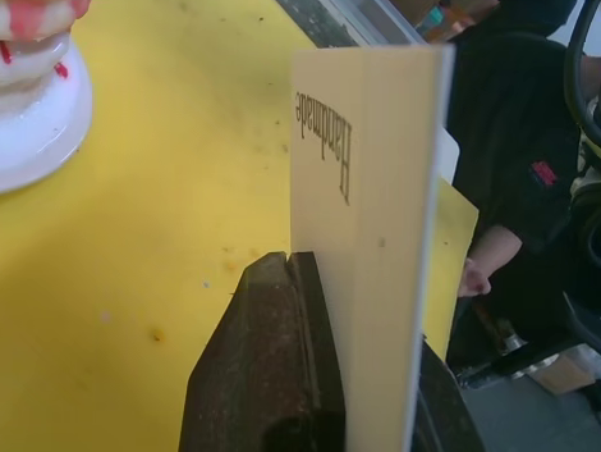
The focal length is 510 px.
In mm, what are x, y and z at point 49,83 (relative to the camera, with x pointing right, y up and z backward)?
(-82, 46, -158)

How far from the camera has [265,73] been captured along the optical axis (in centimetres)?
31.3

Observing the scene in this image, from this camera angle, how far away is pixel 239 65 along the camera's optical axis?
0.961 ft

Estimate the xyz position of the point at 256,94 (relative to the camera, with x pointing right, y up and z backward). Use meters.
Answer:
(-0.025, 0.075, -0.288)

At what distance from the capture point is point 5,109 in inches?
5.43

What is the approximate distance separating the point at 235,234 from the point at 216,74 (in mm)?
108

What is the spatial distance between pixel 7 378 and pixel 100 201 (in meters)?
0.068

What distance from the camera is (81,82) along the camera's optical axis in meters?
0.173

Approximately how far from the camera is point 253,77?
0.297 metres

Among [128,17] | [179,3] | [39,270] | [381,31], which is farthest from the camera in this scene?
[381,31]

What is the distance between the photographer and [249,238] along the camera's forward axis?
0.210 metres

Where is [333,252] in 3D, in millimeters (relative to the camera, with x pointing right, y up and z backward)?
(4, -4, -67)

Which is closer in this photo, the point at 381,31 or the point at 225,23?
the point at 225,23

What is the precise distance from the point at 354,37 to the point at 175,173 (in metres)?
0.410

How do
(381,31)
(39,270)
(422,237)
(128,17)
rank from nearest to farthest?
(422,237)
(39,270)
(128,17)
(381,31)

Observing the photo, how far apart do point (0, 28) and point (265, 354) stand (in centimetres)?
10.5

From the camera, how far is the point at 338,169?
0.225ft

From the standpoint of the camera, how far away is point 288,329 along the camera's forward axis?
0.218 ft

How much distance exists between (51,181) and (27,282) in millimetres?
39

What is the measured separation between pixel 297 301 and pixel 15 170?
10.7cm

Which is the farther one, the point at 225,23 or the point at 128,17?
the point at 225,23

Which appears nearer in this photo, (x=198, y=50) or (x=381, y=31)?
(x=198, y=50)

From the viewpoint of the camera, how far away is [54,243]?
14.4 cm
